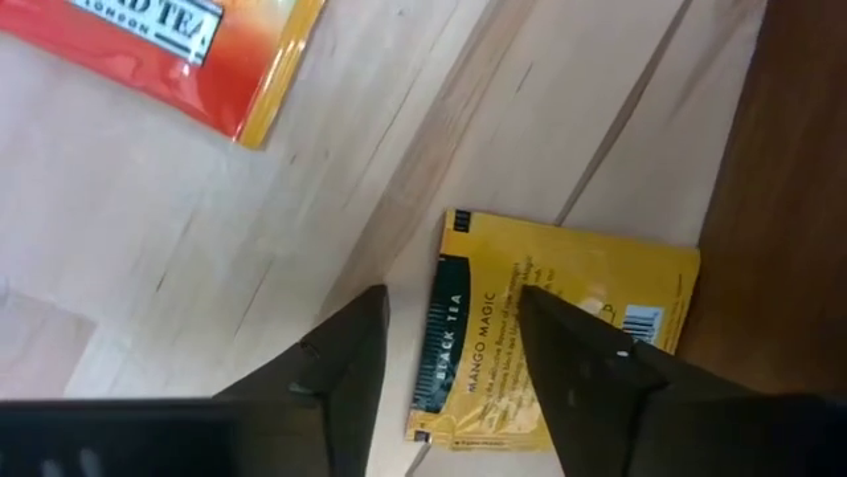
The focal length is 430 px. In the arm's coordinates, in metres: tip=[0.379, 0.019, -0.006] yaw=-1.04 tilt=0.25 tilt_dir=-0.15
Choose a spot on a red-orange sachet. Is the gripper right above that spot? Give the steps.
Red-orange sachet: at (174, 53)
Spot straight below the gripper: (460, 307)
Error right in the picture ≈ -0.062 m
Error up in the picture ≈ 0.058 m
Picture right, in the arm's axes = (cos(yaw), sin(yaw)) = (cos(-1.04), sin(-1.04)) = (0.506, -0.862)
Picture up, in the arm's axes = (-sin(yaw), cos(yaw)) = (0.862, 0.506)
Move = error right × picture right + error up × picture up = -0.062 × (0.506, -0.862) + 0.058 × (0.862, 0.506) = (0.019, 0.083) m
Goal = tip + move = (0.379, 0.019) + (0.019, 0.083) = (0.398, 0.102) m
Length of the move = √(0.019² + 0.083²) = 0.085 m
Lined up (within 0.02 m)? 0.085 ≥ 0.02, so no
